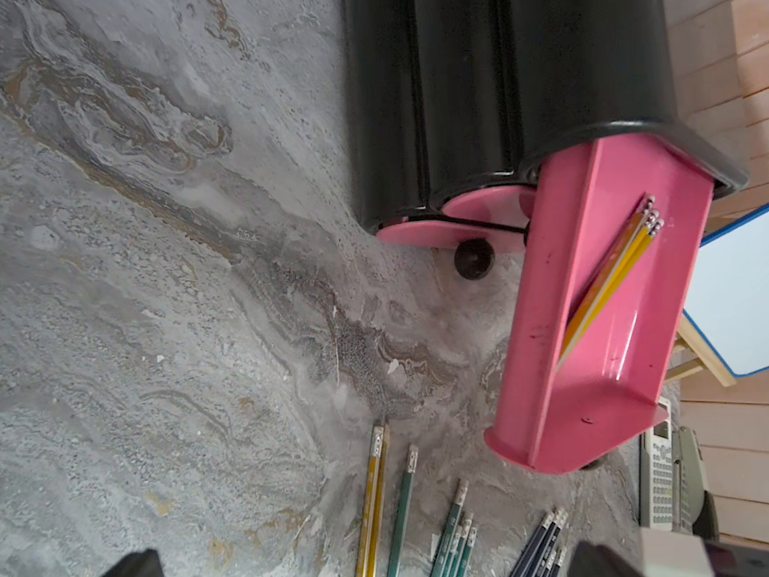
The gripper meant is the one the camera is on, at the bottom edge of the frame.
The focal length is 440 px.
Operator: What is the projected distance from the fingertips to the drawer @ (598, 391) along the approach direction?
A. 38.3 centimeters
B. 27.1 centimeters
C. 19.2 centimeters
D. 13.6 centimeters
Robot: C. 19.2 centimeters
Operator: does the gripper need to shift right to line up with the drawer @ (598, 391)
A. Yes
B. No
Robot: A. Yes
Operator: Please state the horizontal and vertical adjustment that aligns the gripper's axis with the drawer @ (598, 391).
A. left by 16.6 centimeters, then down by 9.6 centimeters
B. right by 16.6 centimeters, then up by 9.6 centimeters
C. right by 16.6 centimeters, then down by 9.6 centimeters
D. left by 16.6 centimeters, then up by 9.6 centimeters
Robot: C. right by 16.6 centimeters, then down by 9.6 centimeters
